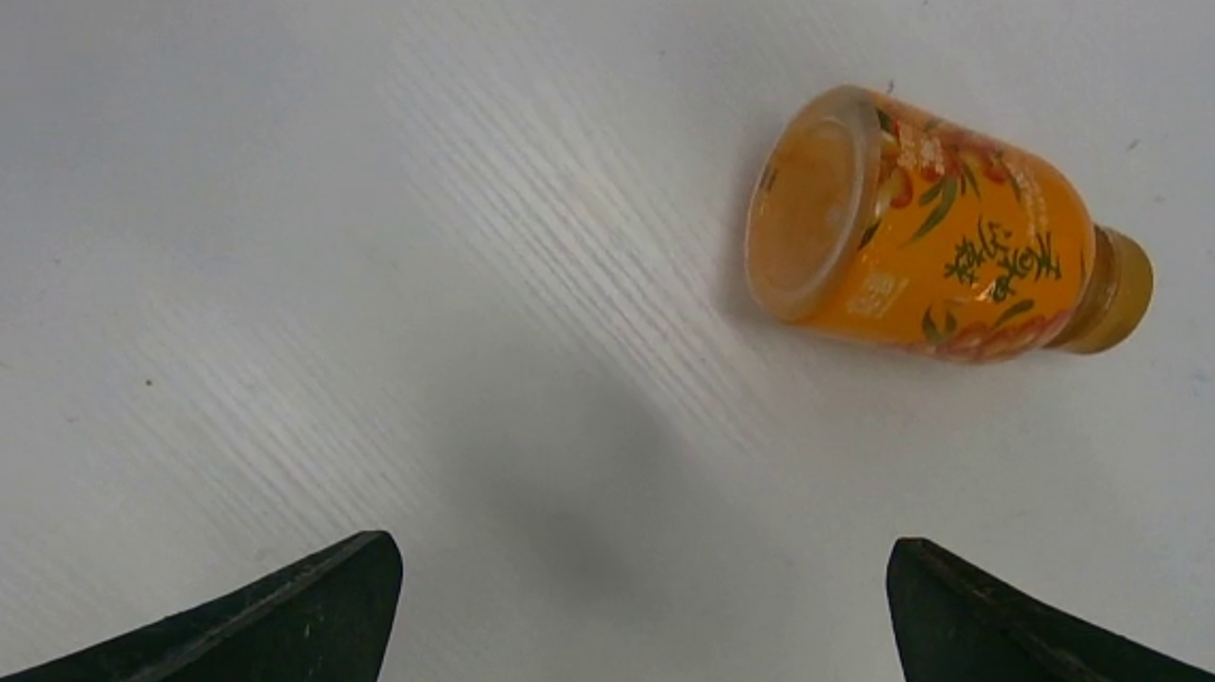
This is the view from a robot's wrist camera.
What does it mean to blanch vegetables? Boil briefly, then cool in ice water
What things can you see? A small orange drink bottle lying on its side, and two dark gripper fingers at the bottom edge.
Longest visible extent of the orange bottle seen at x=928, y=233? Around 0.122m long.
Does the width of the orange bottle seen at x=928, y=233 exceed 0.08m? No.
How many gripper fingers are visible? Two
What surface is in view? A plain, pale grey-white surface
